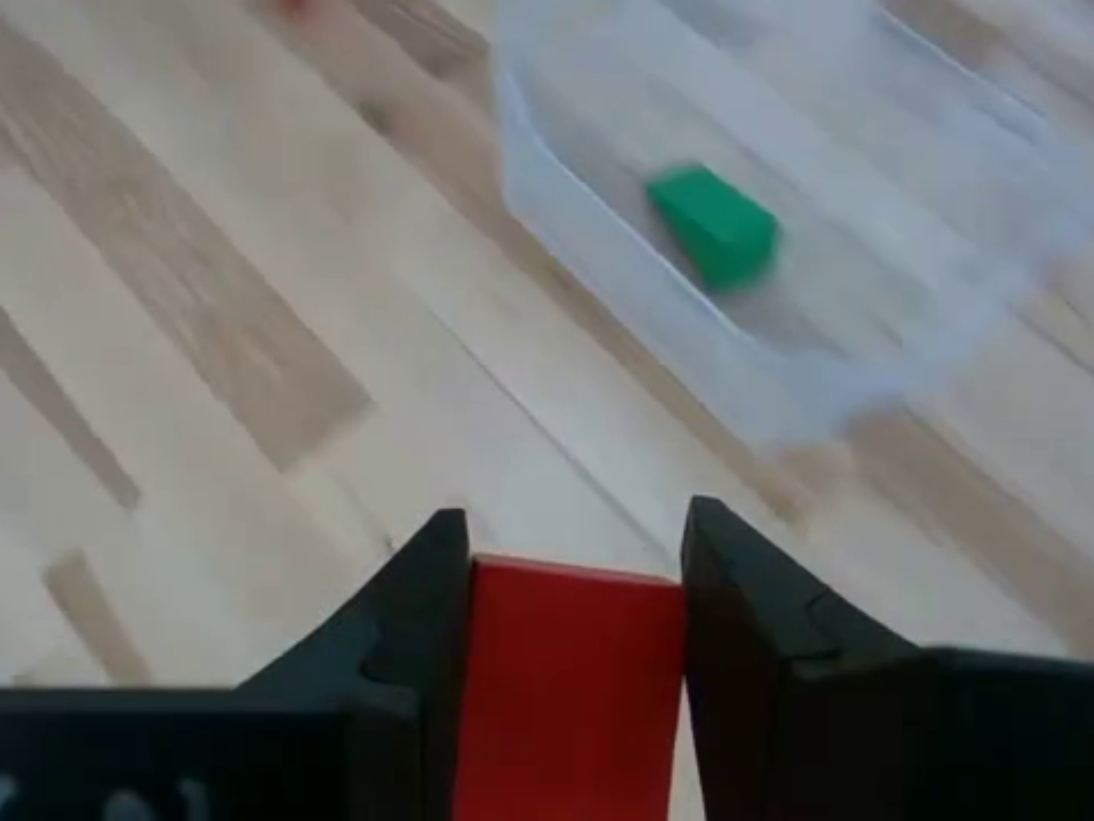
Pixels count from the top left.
1. Estimate the physical length of the cube at 721,226 from the picture. Use centimetres. Format: JSON
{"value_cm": 6.1}
2. the cube at 721,226, width
Use centimetres. Format: JSON
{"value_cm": 3.6}
3. Of the cube at 721,226 and the red block at 573,669, which sits deeper in the scene? Format: JSON
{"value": "cube"}
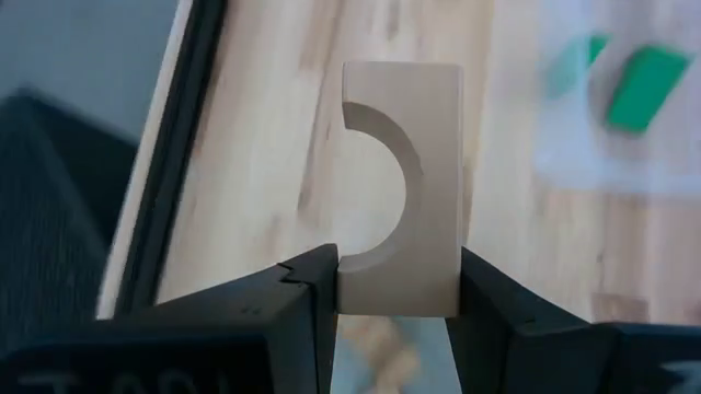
4. the green bar block at 655,66, width
Use centimetres. Format: JSON
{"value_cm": 3.3}
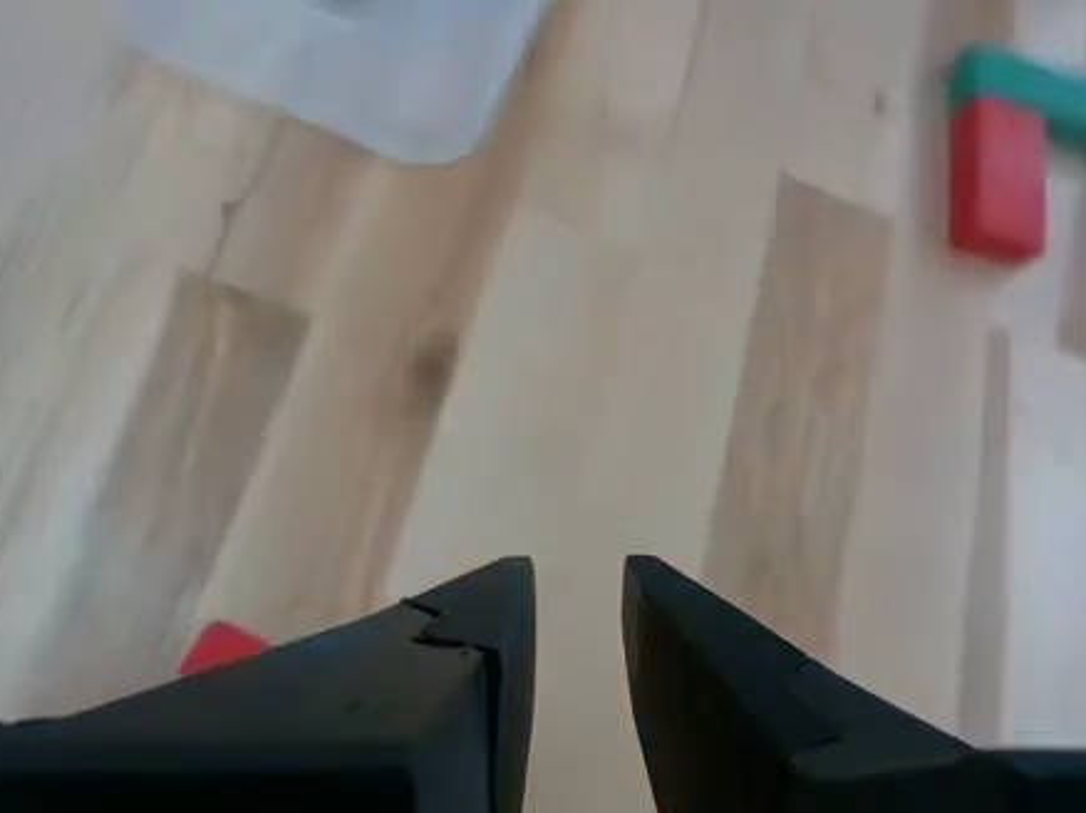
5. the red block at 997,127, width
Use centimetres. Format: JSON
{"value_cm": 3.5}
